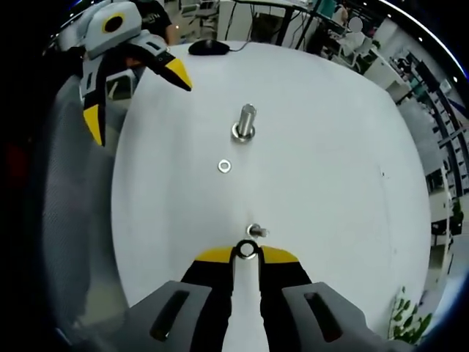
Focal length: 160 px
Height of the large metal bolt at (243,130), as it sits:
2.7 inches
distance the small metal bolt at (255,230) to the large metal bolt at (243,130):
5.5 inches
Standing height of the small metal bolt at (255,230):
2.2 inches
